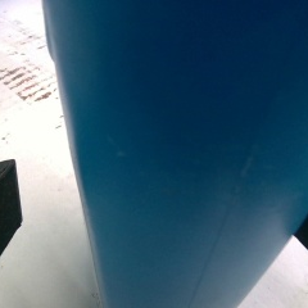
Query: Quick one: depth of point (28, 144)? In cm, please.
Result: 19.8 cm
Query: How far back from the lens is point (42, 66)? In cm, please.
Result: 27.2 cm
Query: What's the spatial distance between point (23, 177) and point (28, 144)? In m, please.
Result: 0.031 m
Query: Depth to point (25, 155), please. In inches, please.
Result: 7.5 in
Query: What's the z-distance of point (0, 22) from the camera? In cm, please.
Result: 33.8 cm
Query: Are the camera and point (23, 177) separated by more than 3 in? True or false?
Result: True
